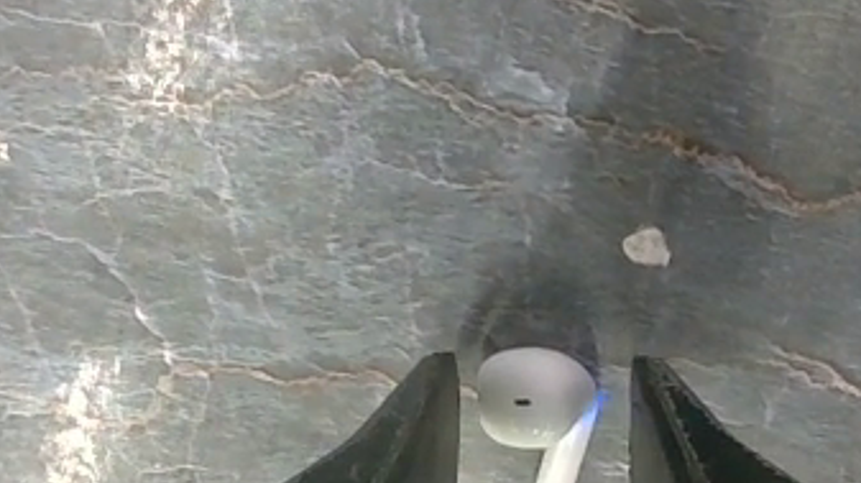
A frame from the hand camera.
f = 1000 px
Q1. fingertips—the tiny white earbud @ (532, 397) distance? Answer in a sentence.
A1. Measured from the fingertips, the tiny white earbud @ (532, 397) is 0.3 centimetres away.

